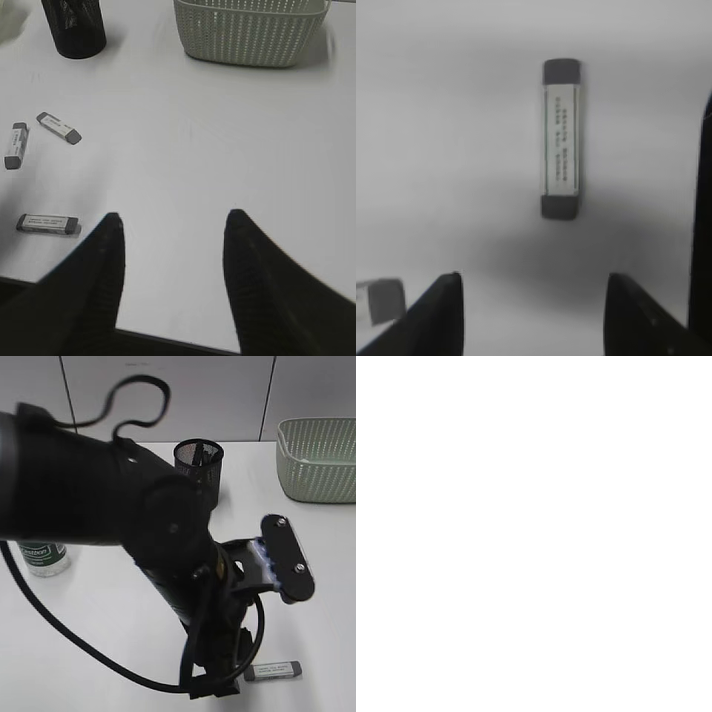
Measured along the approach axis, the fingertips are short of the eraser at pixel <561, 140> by 7.7 centimetres.
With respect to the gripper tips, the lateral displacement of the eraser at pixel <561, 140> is 1.3 centimetres to the right.
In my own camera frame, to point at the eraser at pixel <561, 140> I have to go up.
